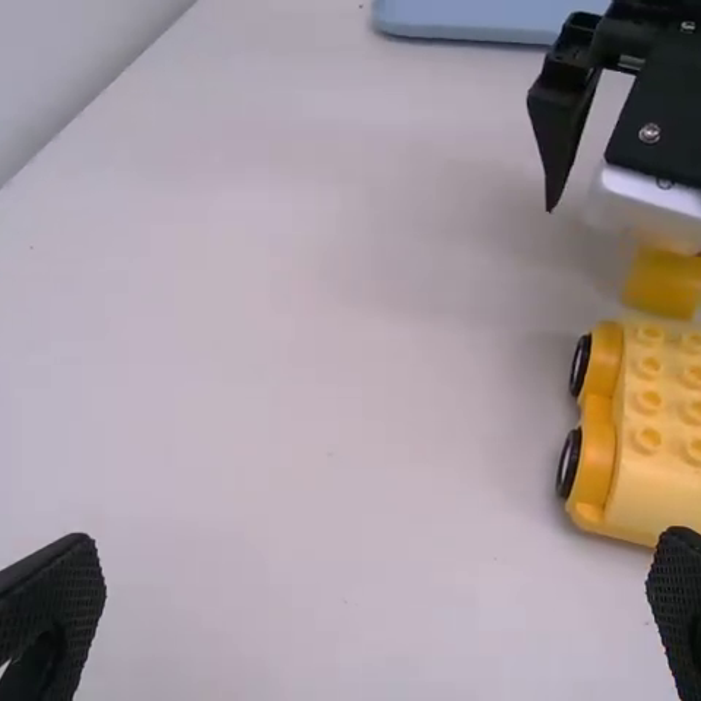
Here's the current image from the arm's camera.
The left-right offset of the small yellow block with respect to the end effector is 0.138 meters to the right.
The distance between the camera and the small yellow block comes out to 0.267 meters.
